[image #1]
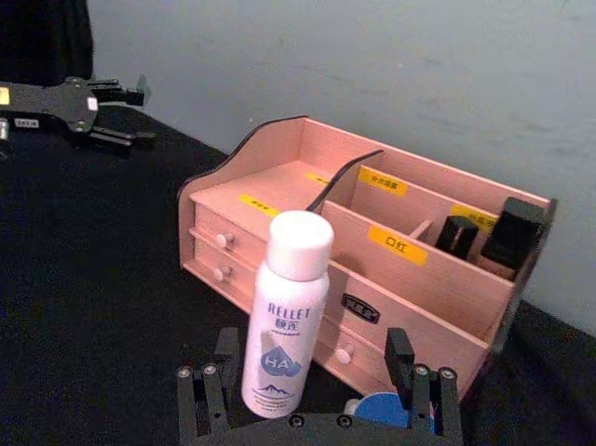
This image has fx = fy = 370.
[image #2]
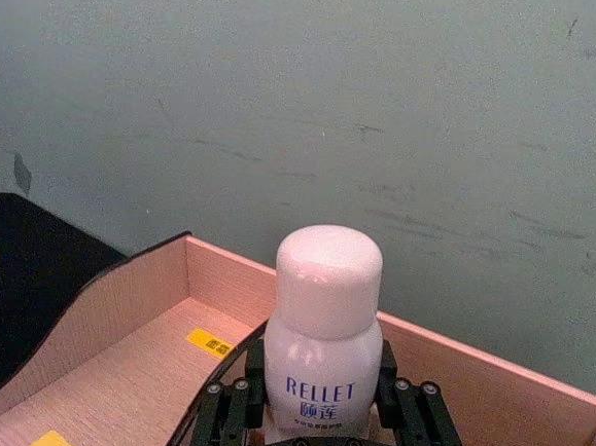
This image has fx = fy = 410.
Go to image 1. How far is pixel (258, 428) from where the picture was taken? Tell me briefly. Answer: Roughly 99 mm.
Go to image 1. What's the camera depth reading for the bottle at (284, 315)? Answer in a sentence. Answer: The bottle at (284, 315) sits about 203 mm away.
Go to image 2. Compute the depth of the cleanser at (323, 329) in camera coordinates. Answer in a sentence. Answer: It's 120 mm away.
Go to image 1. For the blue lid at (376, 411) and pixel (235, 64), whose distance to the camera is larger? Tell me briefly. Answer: Farther: pixel (235, 64)
